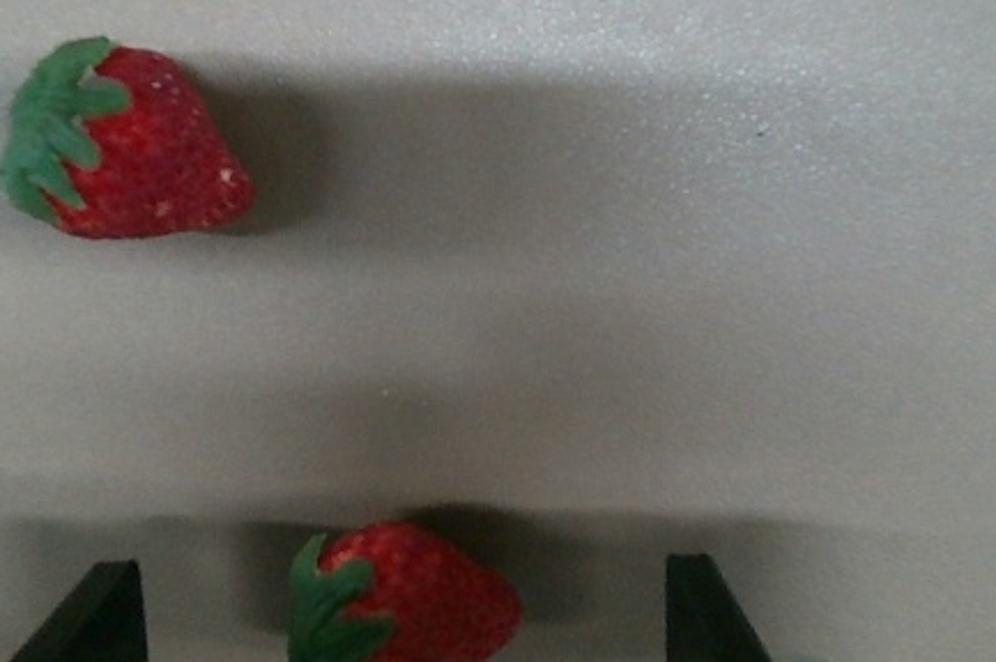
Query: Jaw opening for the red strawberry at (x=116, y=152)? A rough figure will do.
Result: 3 cm.
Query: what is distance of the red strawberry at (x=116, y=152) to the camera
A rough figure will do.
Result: 13 cm.
